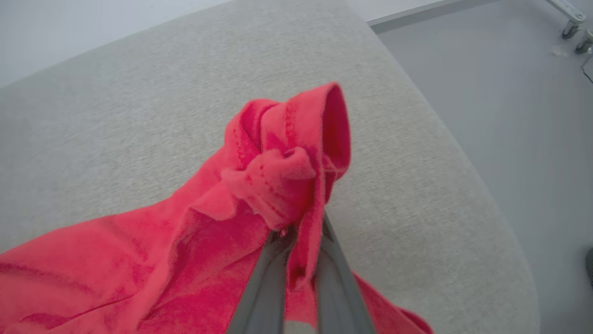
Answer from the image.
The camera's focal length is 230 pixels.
- From this vantage point, how far off is the point at (420,173)?
- Roughly 7.6 inches.
- Measure the point at (219,104) to the point at (407,183), straight line.
- Roughly 7.8 inches.
- What depth does the camera see the point at (60,159) at?
- Roughly 9.1 inches.
- What's the camera depth reading for the point at (442,231)?
- Roughly 6.8 inches.
- Distance of the point at (420,173) relative to the point at (62,166)?
- Roughly 13.6 inches.
- What's the depth to the point at (62,166)?
- Roughly 8.9 inches.
